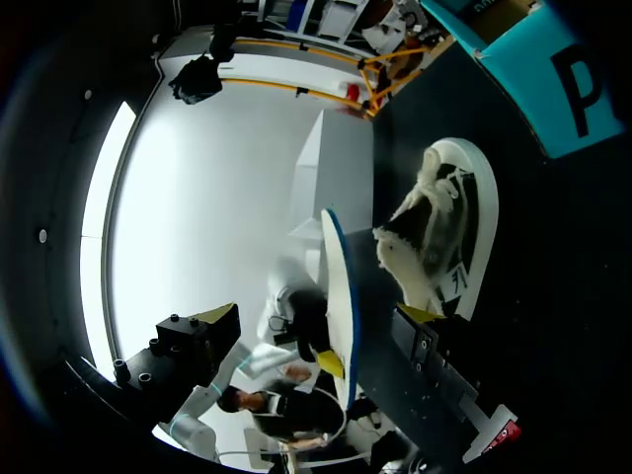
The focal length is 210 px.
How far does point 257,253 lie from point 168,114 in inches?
68.21

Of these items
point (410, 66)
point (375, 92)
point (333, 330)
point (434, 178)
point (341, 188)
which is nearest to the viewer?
point (434, 178)

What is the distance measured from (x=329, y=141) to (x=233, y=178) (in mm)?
1355

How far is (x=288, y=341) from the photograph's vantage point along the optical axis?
10.73 inches

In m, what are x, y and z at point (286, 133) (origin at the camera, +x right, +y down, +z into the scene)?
(-0.275, -0.917, 1.723)

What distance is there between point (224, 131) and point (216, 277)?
127.0cm

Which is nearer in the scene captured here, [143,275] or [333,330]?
[333,330]

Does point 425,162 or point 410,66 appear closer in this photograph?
point 425,162

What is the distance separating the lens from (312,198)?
0.789 metres

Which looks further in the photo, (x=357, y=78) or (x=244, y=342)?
(x=357, y=78)

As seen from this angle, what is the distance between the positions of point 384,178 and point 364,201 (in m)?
0.071

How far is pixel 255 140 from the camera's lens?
164.6cm

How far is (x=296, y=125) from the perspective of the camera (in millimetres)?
1754

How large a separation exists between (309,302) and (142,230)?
71.47 inches

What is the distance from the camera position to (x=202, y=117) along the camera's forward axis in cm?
154.0

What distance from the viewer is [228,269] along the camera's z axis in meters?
1.512

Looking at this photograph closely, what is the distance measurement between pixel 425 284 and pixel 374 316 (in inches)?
10.33

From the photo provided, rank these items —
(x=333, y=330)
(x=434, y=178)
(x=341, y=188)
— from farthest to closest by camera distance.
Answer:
(x=341, y=188) → (x=333, y=330) → (x=434, y=178)

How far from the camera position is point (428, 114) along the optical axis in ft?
0.937

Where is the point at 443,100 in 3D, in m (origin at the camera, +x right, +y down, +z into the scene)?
(0.208, -0.222, 0.243)

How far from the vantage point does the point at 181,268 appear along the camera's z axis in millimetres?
1414

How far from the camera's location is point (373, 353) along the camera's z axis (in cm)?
37.5

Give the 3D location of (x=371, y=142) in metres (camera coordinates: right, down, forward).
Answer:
(0.140, -0.237, 0.487)
